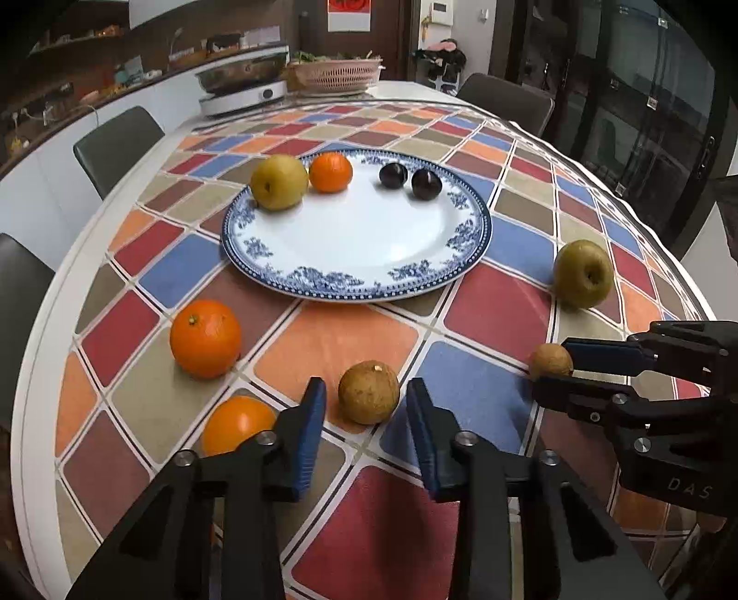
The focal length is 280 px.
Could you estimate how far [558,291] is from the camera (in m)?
0.17

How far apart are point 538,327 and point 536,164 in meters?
0.35

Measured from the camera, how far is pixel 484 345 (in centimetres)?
15.2

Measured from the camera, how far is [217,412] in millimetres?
101

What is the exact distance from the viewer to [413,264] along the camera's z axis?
175 millimetres

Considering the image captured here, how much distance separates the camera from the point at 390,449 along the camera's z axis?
119mm

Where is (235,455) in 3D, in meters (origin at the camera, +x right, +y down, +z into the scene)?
(-0.039, 0.043, 0.071)

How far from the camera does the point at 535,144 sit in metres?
0.43

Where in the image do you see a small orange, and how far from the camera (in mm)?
[330, 172], 222 mm

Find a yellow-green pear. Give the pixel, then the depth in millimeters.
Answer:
(279, 181), 196 millimeters

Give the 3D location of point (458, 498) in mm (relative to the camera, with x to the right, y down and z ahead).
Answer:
(25, 50, 63)

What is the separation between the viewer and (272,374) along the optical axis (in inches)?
5.51

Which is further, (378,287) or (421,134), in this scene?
(421,134)

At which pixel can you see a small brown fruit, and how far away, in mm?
(368, 393), 111 mm

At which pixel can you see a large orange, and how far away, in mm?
[205, 338], 119 mm

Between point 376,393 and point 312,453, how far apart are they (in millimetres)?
36

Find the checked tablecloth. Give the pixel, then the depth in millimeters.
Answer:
[337,337], 154 millimeters

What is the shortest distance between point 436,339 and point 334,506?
101 mm

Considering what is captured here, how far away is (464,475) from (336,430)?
0.07 meters

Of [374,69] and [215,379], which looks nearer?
[215,379]

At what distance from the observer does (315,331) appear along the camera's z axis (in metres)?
0.16

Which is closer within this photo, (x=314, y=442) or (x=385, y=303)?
(x=314, y=442)
